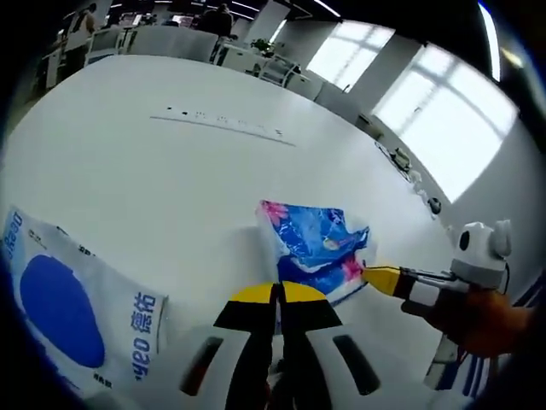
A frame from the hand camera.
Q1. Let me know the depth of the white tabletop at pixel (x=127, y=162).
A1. 5.7 inches.

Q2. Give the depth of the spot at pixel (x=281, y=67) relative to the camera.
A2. 94.7 inches.

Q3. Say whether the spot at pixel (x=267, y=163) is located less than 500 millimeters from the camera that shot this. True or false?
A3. True.

